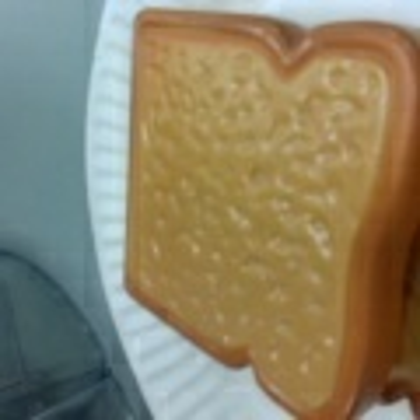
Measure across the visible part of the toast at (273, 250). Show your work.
True span ≈ 8.1 cm
Edges: (273, 19), (273, 397)
Span in the image = 397 - 19 = 378 px
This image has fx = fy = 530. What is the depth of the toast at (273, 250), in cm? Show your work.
Depth = focal length * true span / span in the image = 530 * 8.1 / 378 = 11.4 cm
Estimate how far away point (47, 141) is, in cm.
25.5
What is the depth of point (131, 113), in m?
0.143
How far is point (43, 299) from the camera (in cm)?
26.9
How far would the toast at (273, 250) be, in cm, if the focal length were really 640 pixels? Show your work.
Depth = focal length * true span / span in the image = 640 * 8.1 / 378 = 13.7 cm
